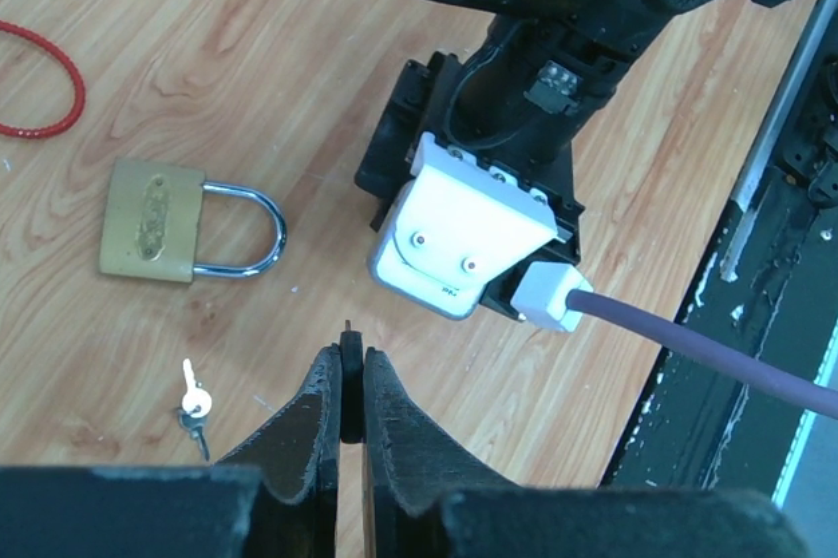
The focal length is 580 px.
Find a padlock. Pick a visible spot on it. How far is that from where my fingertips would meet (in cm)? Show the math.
Where the fingertips would meet: pixel (354, 361), depth ≈ 14.9 cm
Padlock: pixel (150, 230), depth ≈ 31.9 cm
Forward = object depth − fingertip depth = 31.9 − 14.9 = 17.0 cm
Right of the fingertips ≈ -11.4 cm
Down from the fingertips ≈ -5.2 cm
Total distance = √(forward² + right² + down²) = √(17.0² + (-11.4)² + (-5.2)²) = 21.1 cm
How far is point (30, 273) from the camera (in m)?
0.316
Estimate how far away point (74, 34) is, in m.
0.340
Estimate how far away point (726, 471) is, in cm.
40.0
